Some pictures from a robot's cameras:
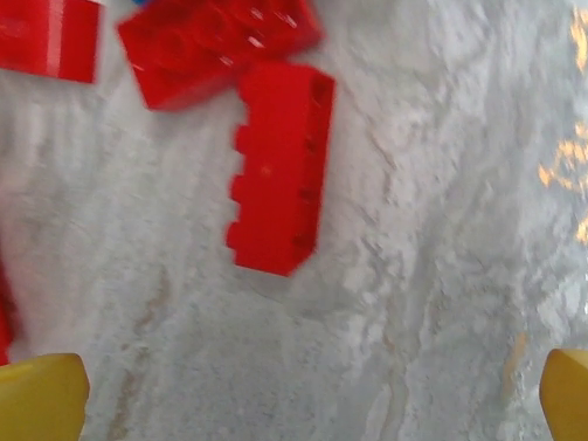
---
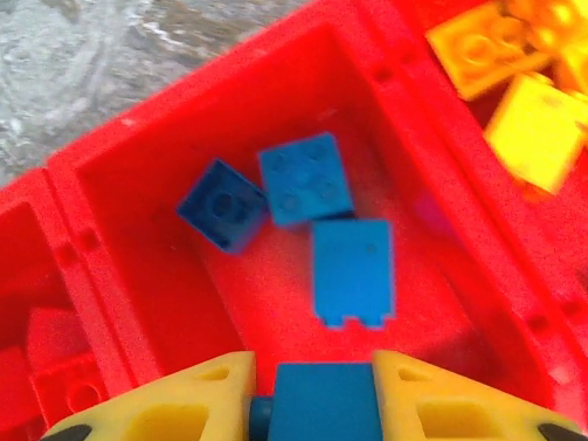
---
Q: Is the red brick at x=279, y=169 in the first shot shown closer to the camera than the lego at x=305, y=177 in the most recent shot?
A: Yes
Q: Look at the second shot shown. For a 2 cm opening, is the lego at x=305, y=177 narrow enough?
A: No
